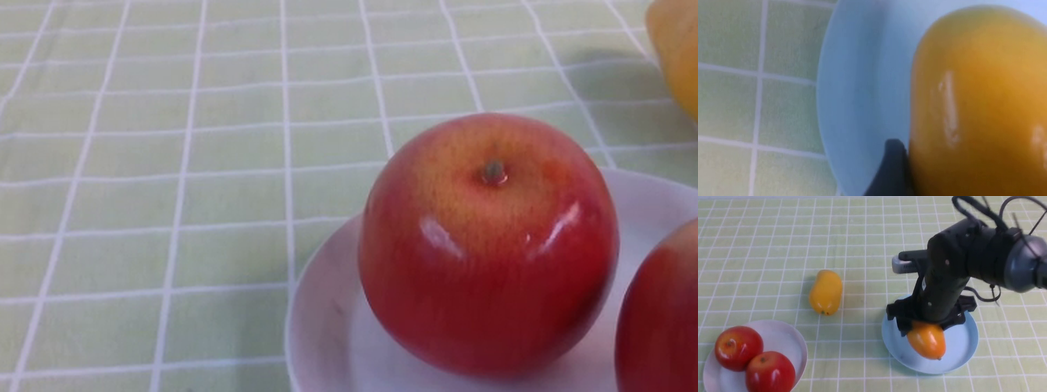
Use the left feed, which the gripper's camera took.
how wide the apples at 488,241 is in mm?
75 mm
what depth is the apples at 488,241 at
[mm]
232 mm
